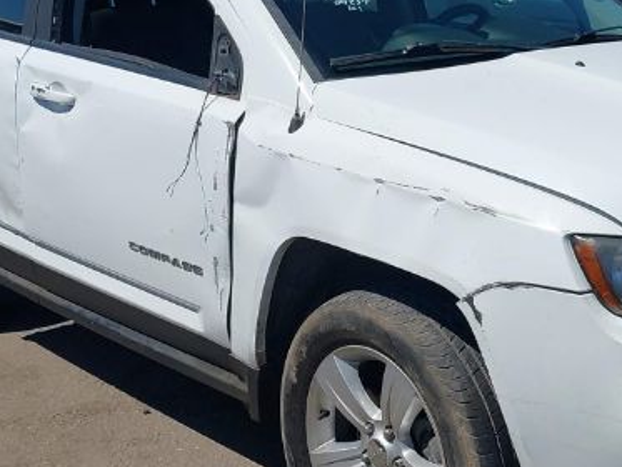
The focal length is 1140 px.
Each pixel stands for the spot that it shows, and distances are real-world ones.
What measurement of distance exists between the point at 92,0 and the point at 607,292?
7.46 ft

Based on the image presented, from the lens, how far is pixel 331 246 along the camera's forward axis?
2902 mm

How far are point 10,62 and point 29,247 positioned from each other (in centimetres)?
65

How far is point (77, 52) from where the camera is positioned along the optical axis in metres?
3.86

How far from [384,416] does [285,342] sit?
46 cm

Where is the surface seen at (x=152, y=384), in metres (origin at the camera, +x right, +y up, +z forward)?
(-0.60, -0.57, 4.55)

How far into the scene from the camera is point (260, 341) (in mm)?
3158

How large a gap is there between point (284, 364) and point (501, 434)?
82cm

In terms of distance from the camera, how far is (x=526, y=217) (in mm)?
2419

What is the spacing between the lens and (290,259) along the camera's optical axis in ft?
10.0

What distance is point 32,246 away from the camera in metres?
4.14

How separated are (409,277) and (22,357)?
2.52 metres

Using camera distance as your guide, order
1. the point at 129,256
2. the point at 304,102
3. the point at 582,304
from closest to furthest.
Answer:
the point at 582,304 < the point at 304,102 < the point at 129,256

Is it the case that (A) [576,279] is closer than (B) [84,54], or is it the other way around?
(A) [576,279]

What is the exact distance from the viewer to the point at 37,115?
3.93 meters

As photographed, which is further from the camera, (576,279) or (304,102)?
(304,102)

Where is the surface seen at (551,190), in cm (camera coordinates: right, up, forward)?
(52, 9, 243)

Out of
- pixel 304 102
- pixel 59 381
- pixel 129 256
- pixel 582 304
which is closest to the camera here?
pixel 582 304

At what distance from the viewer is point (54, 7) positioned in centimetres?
401

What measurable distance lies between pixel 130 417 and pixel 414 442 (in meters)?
1.68

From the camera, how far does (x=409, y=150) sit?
8.84 ft

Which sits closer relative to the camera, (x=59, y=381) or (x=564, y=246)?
(x=564, y=246)

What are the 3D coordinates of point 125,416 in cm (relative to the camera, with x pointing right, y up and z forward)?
(-66, -65, 427)
